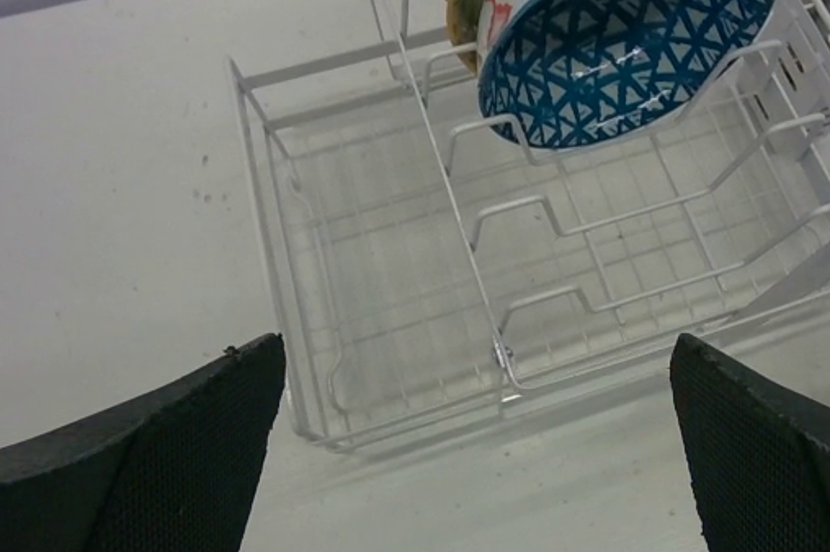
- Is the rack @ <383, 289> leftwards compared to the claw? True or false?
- True
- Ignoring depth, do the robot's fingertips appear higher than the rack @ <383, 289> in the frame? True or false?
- False.
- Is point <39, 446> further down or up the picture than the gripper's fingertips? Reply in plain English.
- In the picture, point <39, 446> appears further down.
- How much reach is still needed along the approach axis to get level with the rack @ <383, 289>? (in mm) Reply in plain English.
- For the fingertips to be even with the rack @ <383, 289>, the arm must advance 246 mm.
